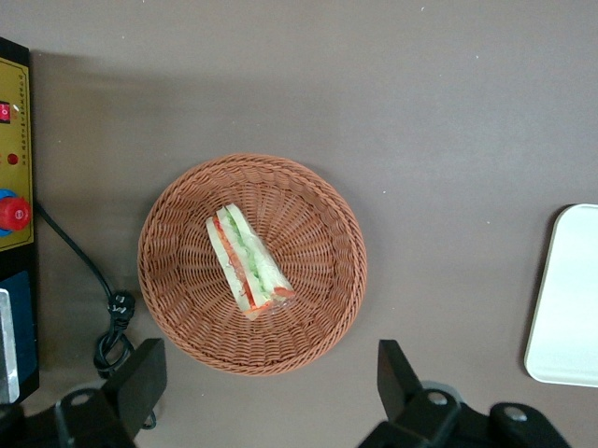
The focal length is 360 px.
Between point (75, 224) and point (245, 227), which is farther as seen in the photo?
point (75, 224)

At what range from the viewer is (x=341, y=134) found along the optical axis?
48.1cm

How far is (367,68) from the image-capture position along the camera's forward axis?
1.528 feet

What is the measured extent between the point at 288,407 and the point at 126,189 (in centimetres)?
40.1

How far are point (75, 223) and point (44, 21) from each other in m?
0.264

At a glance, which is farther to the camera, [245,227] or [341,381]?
[341,381]

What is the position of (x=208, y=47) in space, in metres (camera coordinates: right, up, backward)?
(-0.120, 0.235, -0.466)

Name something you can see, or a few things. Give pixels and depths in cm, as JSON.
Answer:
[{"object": "tray", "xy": [566, 298], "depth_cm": 51.1}]

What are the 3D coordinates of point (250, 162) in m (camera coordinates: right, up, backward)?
(-0.061, 0.080, -0.436)

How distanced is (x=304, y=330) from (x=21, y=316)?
38.1 centimetres

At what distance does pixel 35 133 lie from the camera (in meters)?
0.491

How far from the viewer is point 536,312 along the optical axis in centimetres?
51.3

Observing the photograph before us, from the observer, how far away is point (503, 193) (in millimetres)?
489

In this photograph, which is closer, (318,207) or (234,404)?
(318,207)

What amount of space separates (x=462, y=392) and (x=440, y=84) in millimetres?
445

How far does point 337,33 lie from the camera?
1.507ft

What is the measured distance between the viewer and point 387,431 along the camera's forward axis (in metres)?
0.084

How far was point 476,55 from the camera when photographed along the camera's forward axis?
0.460 meters
